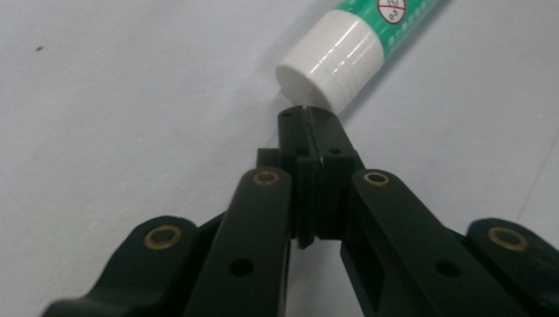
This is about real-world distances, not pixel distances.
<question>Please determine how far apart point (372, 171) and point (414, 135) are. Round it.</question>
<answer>approximately 5cm</answer>
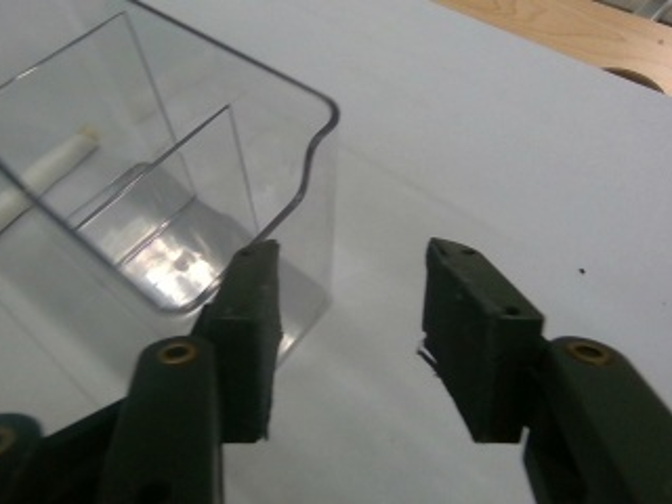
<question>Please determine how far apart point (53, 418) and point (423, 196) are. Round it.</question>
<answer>approximately 18cm</answer>
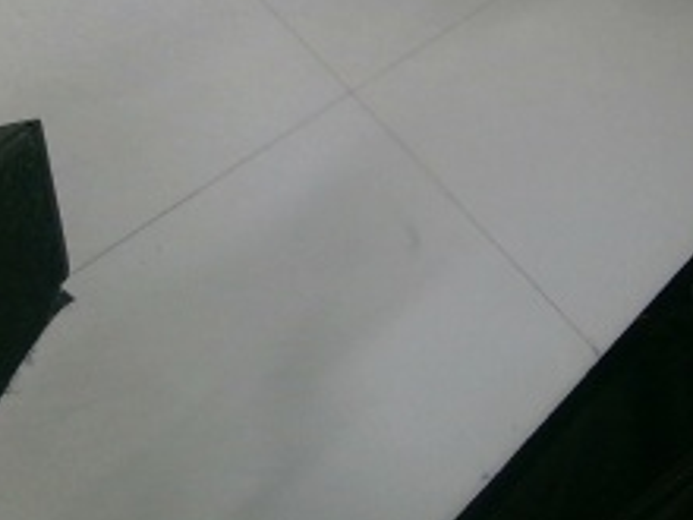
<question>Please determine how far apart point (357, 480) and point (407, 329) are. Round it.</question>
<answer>approximately 4cm</answer>
